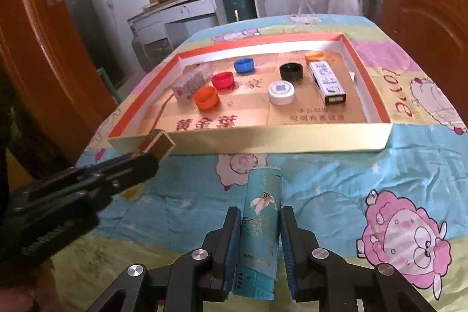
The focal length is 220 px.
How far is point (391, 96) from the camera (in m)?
0.22
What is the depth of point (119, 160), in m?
0.13
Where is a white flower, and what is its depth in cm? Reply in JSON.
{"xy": [261, 202], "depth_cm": 12.2}
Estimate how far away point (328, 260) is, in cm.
7.4
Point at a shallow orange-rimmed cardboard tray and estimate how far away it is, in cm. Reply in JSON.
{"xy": [361, 125], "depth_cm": 15.3}
